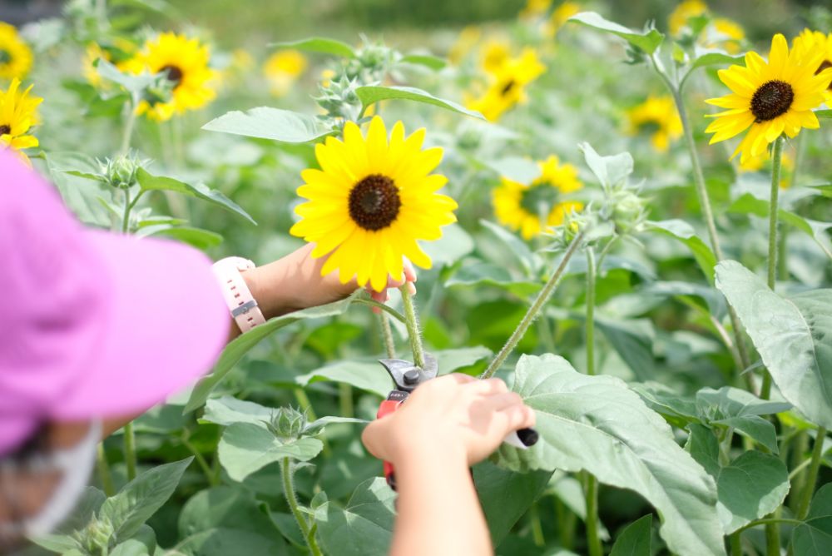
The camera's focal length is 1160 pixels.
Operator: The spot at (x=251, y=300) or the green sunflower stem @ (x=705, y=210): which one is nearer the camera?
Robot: The spot at (x=251, y=300), I think.
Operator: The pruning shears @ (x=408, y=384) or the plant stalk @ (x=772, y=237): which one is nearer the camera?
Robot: The pruning shears, I think.
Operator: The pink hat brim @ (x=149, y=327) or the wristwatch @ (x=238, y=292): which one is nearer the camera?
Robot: The pink hat brim, I think.
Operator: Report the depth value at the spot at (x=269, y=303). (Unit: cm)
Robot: Its depth is about 100.9 centimetres.
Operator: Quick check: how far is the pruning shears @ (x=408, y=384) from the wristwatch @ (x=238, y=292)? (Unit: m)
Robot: I get 0.179 metres.
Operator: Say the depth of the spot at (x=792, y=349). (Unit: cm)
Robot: Around 96.4 centimetres.
